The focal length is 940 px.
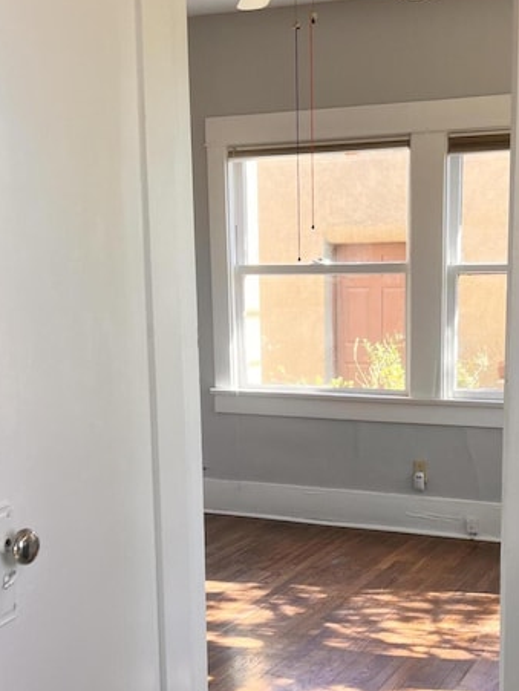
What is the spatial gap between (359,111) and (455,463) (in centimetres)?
185

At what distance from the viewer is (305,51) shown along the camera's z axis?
499 cm

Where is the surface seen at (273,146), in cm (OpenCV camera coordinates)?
(8, -105, 512)

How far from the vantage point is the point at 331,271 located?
5103mm

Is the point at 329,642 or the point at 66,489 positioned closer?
the point at 66,489

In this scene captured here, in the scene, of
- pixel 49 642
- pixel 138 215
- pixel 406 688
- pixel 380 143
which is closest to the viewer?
pixel 49 642

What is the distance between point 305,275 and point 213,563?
1665mm

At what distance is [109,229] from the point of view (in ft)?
5.89

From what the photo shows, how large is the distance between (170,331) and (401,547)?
291cm

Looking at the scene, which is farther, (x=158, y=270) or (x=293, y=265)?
(x=293, y=265)

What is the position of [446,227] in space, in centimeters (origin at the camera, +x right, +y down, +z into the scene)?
(94, -59, 473)

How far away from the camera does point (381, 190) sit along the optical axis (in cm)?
493

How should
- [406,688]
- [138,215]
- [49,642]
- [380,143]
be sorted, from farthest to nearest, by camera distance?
1. [380,143]
2. [406,688]
3. [138,215]
4. [49,642]

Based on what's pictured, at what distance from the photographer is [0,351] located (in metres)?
1.47

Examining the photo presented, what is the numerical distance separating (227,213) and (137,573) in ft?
11.7

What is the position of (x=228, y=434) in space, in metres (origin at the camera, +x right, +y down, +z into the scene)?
(-0.17, 0.51, 5.34)

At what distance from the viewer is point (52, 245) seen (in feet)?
5.28

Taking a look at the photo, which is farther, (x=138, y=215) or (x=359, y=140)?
(x=359, y=140)

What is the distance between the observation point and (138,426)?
1.90 metres

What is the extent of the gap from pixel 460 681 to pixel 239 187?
311 cm

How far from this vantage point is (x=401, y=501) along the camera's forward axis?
4.87m

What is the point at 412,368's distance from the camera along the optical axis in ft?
15.9

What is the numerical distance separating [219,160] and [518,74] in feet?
11.8
